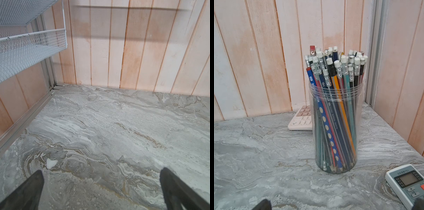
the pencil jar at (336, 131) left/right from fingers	0.4 cm left
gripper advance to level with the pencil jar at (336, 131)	13.7 cm
